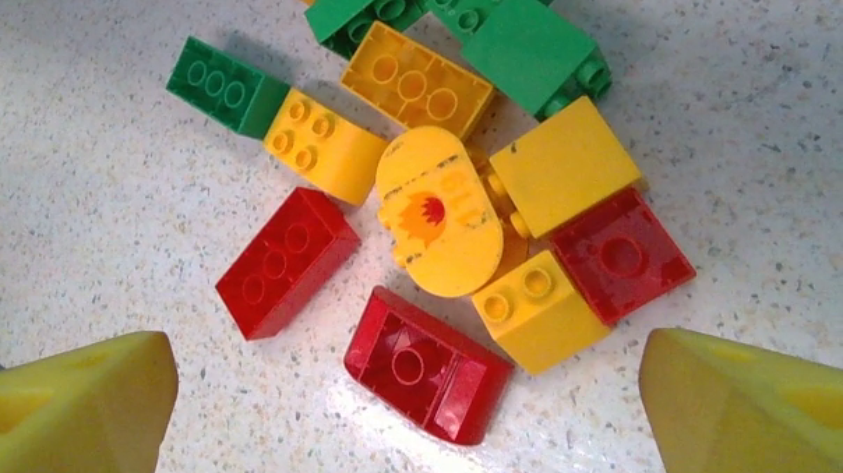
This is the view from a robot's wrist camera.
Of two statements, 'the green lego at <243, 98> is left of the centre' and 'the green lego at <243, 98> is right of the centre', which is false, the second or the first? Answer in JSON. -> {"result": "the second"}
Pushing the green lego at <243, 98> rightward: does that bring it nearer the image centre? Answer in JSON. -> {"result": "yes"}
